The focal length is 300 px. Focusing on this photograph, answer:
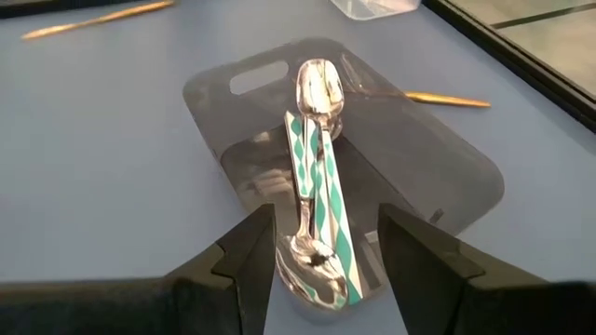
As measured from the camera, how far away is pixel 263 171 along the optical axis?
27.1cm

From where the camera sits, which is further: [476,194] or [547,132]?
[547,132]

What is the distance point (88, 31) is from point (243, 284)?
520 mm

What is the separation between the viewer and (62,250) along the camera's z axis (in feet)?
0.760

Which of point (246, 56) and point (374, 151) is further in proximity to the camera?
point (246, 56)

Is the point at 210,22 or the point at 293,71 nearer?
the point at 293,71

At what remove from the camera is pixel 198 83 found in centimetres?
22.6

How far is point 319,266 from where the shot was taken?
16.2cm

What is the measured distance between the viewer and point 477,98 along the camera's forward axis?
13.24 inches

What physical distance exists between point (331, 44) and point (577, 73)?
2359 millimetres

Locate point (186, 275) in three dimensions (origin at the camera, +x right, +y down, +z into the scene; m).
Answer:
(-0.021, 0.021, 0.058)

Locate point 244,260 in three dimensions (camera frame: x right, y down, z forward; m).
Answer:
(-0.011, 0.020, 0.065)

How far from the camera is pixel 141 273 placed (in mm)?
221

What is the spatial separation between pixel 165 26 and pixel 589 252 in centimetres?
53.8

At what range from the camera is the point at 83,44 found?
41.0cm

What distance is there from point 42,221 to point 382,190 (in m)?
0.286

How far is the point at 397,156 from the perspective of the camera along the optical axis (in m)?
0.282
